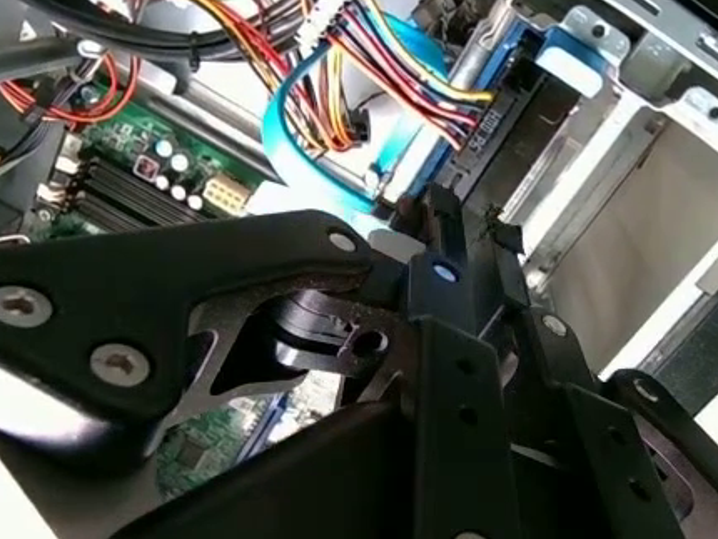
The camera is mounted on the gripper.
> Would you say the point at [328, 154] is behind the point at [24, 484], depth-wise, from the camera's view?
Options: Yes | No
Yes
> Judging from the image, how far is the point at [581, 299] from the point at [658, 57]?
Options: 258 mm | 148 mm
148 mm
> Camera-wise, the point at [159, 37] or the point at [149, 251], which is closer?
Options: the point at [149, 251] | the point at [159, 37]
the point at [149, 251]
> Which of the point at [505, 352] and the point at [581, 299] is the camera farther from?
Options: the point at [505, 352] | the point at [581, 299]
the point at [581, 299]
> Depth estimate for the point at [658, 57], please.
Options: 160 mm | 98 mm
160 mm
